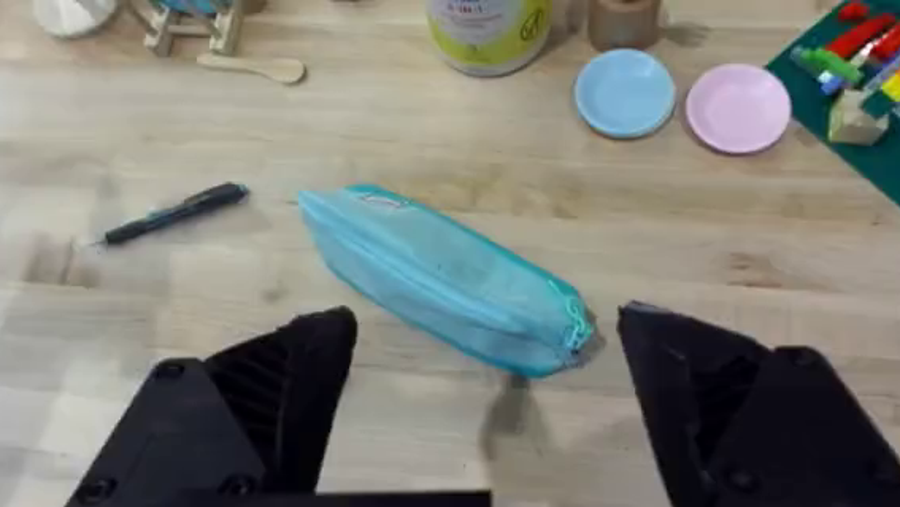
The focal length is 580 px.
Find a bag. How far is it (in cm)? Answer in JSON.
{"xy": [443, 278], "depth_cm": 37.3}
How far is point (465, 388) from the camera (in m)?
0.44
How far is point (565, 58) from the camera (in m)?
0.51
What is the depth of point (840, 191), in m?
0.45
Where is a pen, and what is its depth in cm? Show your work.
Position in the image: (176, 215)
Edges: (104, 237), (246, 187)
Size in the image = sqrt((246 - 104)**2 + (237 - 187)**2) = 151 px
Physical size ~ 13.4 cm
Depth = focal length * physical size / size in the image = 580 * 13.4 / 151 = 51.5 cm
